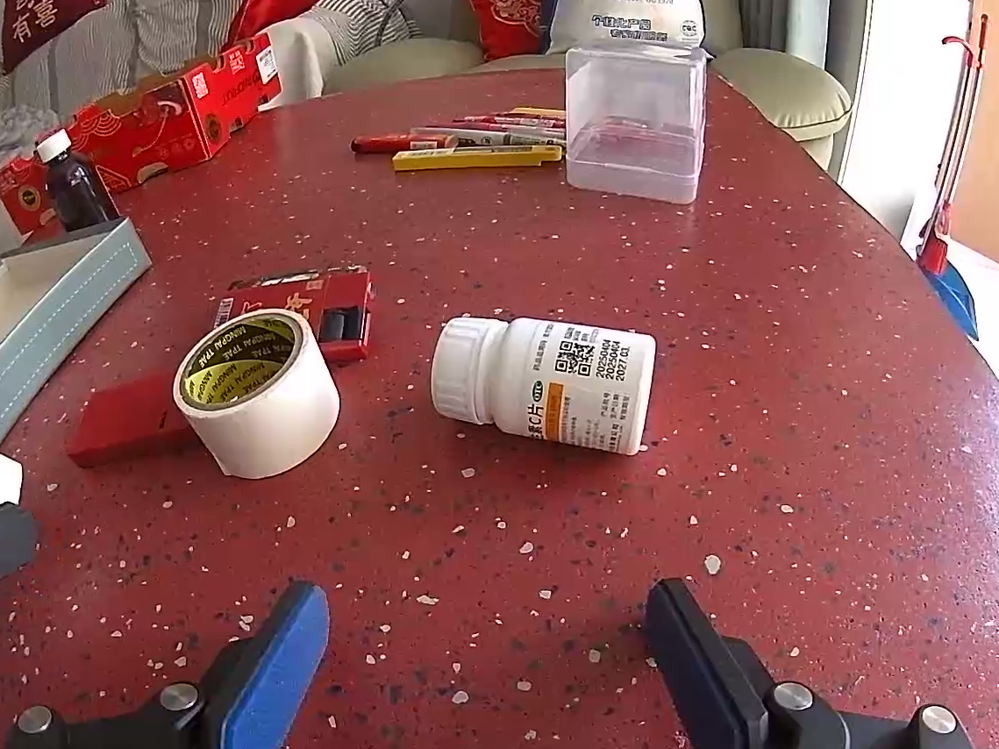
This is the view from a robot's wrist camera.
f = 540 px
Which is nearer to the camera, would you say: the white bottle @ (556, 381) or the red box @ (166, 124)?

white bottle

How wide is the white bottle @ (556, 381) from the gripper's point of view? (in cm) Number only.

3.1

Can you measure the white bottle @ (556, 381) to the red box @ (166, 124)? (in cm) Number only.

47.4

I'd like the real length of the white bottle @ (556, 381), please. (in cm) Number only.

5.6

